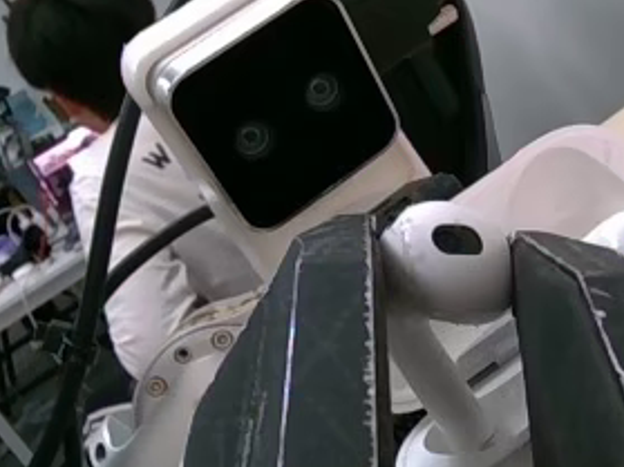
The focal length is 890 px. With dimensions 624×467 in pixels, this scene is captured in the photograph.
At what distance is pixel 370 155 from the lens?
194mm

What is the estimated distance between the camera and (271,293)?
79 mm

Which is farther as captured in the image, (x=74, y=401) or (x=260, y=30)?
(x=74, y=401)

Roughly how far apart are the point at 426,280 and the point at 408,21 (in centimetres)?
11.9

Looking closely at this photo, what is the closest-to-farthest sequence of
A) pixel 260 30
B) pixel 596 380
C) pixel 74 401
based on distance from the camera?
pixel 596 380 < pixel 260 30 < pixel 74 401

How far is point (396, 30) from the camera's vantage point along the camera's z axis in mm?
202

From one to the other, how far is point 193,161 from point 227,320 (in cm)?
8.2

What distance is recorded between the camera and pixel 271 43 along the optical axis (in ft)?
0.578

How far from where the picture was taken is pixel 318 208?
192 mm

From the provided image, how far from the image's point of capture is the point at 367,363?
0.068m

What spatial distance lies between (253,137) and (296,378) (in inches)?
4.70

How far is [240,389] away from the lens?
0.231 ft

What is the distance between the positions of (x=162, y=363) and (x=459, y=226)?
0.564ft

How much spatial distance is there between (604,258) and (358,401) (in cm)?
3.3

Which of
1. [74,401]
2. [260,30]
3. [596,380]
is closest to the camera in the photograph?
[596,380]

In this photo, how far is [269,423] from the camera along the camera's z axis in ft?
0.212

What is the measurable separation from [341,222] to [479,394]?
4.1 cm

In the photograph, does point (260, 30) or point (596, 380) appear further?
point (260, 30)

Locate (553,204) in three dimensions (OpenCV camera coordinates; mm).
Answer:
(34, -4, 123)

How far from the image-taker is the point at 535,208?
4.81 inches

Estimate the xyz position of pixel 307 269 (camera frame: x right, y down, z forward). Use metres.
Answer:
(0.000, 0.003, 0.080)

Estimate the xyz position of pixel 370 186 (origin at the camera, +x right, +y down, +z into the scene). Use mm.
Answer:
(13, -10, 195)
